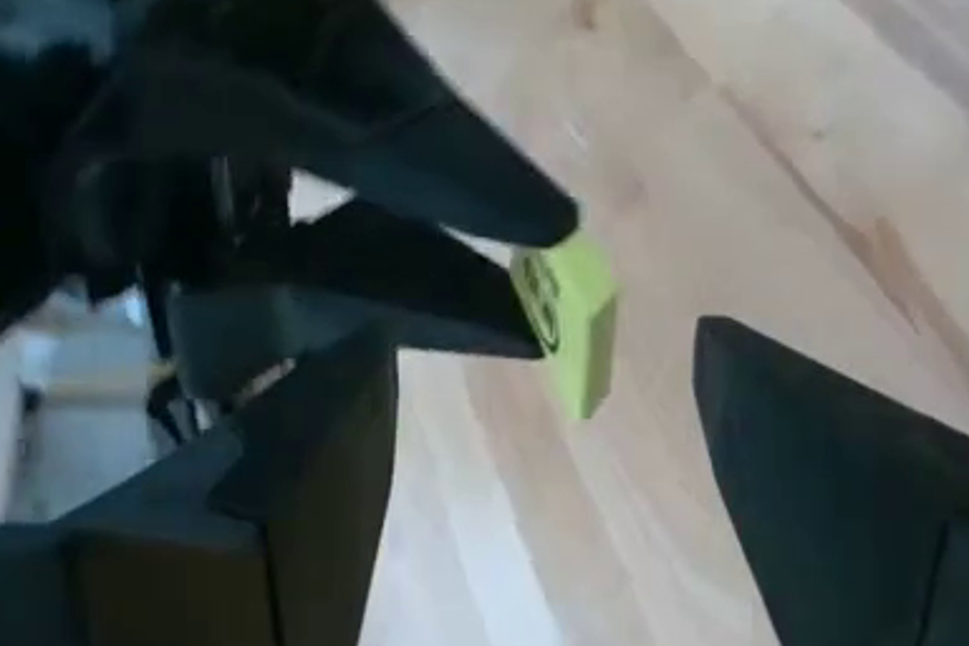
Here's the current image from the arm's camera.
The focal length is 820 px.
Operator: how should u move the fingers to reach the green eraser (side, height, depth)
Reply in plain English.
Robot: Estimate: 0.1 inches to the right, 0.2 inches up and 0.7 inches forward.
